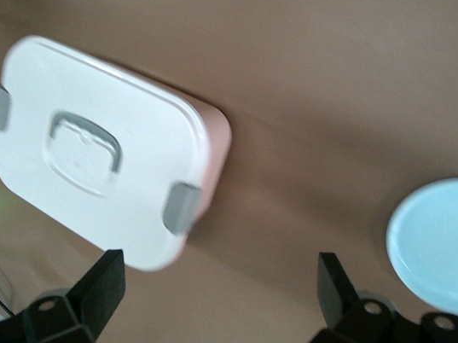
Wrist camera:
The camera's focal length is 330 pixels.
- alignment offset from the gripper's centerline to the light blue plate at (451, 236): 287mm to the right and 101mm down
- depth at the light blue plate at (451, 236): 436mm
